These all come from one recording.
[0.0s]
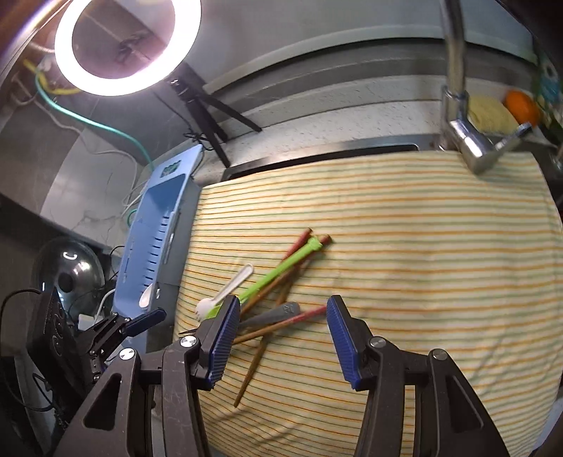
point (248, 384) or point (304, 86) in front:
point (248, 384)
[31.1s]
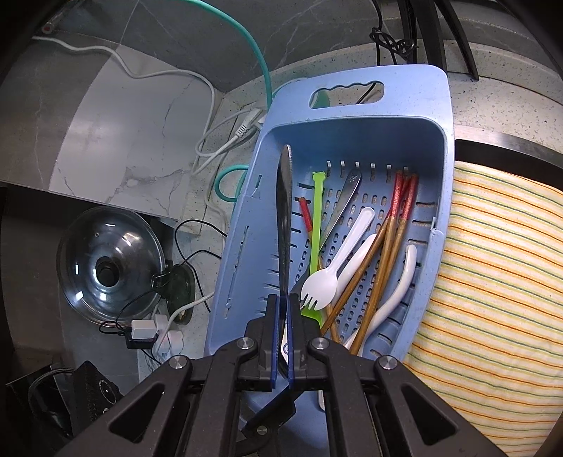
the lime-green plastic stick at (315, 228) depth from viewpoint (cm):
20.6
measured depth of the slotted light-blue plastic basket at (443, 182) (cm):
9.5
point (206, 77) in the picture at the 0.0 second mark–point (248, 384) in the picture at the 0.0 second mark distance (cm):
54.2
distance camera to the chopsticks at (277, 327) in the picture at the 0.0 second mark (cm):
20.4
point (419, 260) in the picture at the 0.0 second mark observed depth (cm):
16.9
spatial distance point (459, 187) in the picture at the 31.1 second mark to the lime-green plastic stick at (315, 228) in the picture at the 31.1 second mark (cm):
13.6
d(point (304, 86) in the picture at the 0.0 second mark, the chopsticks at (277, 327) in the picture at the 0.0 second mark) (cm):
37.5
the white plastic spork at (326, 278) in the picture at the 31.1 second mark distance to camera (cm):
19.1
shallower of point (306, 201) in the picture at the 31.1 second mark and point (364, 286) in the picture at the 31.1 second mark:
point (364, 286) in the picture at the 31.1 second mark
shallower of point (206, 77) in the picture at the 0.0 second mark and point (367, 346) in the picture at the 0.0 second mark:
point (367, 346) in the picture at the 0.0 second mark
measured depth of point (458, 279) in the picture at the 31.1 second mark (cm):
11.6
